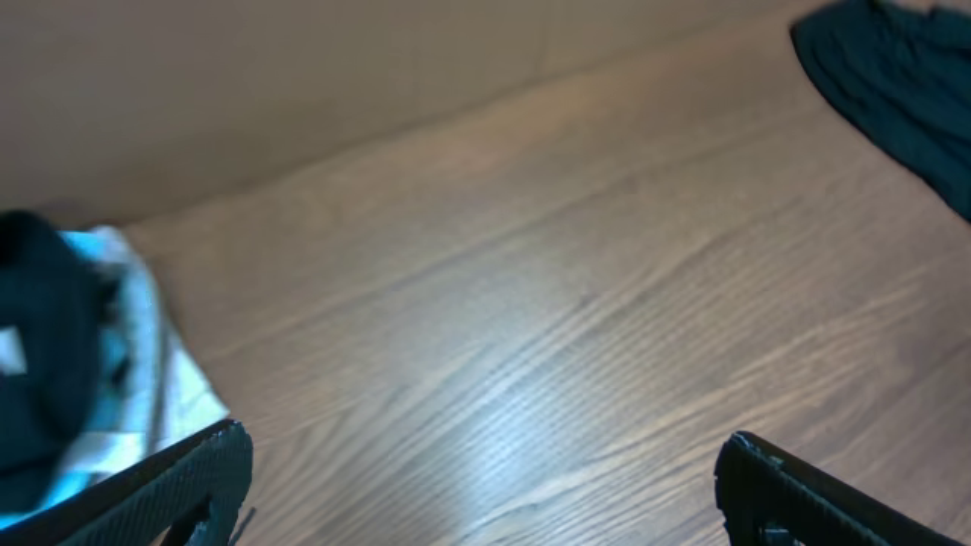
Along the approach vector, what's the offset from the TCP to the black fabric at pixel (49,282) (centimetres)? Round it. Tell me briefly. Approximately 20 cm.
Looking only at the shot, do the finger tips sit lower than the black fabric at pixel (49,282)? Yes.
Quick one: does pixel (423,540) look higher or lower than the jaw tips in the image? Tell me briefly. Pixel (423,540) is lower in the image.
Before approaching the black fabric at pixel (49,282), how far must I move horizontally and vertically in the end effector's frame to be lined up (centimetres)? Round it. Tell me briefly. Go 27 cm left and 7 cm down.
